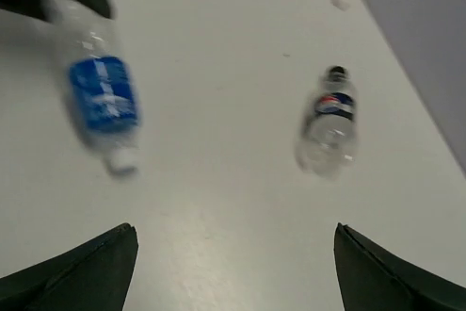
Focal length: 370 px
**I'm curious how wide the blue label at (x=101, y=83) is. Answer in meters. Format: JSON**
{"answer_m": 0.059}

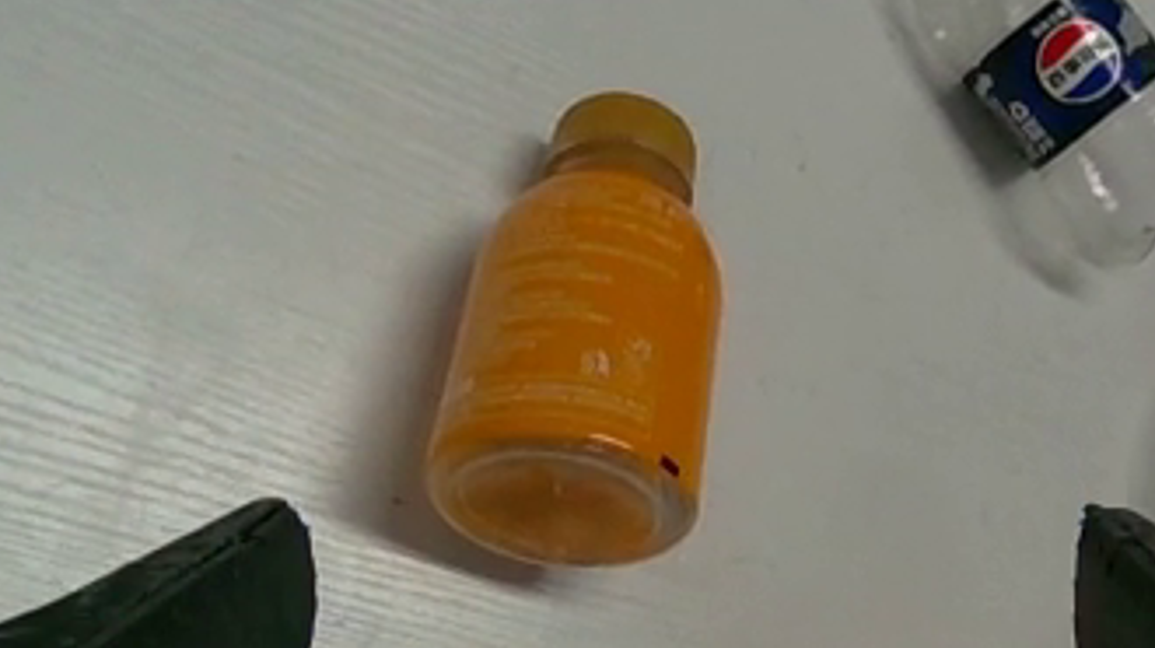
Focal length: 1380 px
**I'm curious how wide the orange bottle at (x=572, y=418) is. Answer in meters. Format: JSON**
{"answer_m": 0.059}

